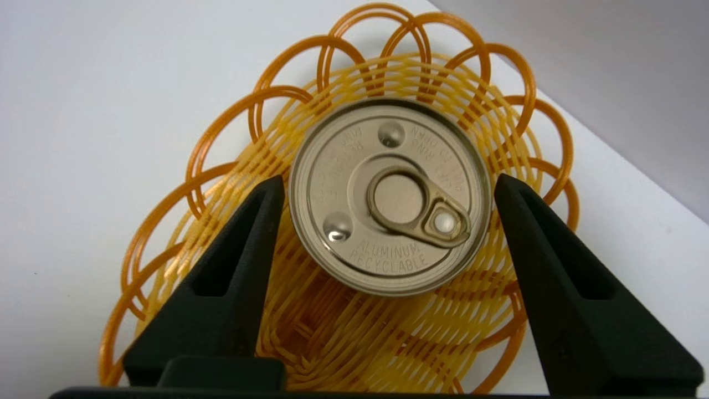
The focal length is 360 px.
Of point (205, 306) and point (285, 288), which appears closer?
point (205, 306)

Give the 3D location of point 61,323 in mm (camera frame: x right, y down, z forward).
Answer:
(-128, 53, 155)

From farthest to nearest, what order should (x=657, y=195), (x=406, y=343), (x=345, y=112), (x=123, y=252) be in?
(x=657, y=195), (x=123, y=252), (x=406, y=343), (x=345, y=112)

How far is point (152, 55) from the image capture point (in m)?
0.19

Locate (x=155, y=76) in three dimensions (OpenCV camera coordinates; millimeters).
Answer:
(-105, -65, 185)

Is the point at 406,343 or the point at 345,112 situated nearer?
the point at 345,112

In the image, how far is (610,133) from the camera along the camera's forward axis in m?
0.19

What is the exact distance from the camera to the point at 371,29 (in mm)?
204

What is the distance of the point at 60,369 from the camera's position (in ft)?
0.50

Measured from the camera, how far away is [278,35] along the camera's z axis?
0.20 metres

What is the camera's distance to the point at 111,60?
0.609 ft

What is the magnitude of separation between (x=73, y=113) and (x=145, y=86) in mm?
36

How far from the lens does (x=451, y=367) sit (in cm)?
13.8

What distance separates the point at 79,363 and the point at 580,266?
7.64 inches

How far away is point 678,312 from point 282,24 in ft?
0.85

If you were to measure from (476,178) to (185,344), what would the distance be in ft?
0.32

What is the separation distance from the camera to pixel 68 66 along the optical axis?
0.599 ft
